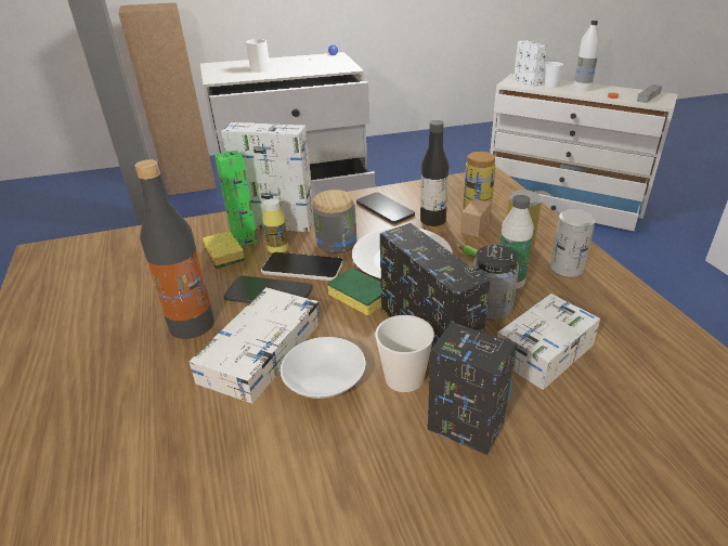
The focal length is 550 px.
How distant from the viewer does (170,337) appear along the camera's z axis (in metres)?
0.959

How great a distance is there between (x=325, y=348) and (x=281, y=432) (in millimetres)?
163

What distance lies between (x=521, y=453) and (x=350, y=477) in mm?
231

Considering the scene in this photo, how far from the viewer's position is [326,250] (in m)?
1.154

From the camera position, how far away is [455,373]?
67.8 cm

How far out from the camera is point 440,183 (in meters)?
1.179

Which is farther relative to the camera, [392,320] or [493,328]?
[493,328]

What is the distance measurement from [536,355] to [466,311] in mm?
127

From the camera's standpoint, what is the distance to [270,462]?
29.10 inches

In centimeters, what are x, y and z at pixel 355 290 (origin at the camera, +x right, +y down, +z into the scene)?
(-1.4, 3.3, 99.9)

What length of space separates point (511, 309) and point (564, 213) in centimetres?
22.1

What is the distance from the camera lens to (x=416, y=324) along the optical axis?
834 millimetres

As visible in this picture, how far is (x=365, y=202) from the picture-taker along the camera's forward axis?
4.364 ft

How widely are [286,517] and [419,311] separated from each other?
35.6 cm

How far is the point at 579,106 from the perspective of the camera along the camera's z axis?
248.7 centimetres

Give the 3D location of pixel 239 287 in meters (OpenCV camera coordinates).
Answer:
(-0.233, 0.028, 1.057)

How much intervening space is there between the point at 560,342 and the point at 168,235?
2.020 ft

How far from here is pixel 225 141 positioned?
1.146 metres

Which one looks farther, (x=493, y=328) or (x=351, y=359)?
(x=493, y=328)

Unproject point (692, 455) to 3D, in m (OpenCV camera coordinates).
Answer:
(0.442, 0.246, 0.706)
